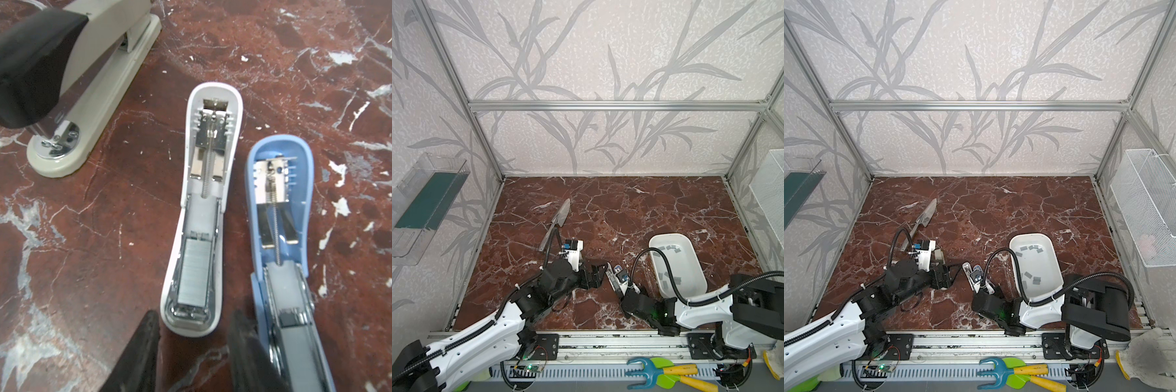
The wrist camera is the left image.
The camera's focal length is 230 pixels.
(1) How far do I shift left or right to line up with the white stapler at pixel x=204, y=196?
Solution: 0.9 cm to the right
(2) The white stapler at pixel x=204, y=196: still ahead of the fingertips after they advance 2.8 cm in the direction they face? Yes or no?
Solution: yes
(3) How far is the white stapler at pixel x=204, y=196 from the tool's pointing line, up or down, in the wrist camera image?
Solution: 3.2 cm up
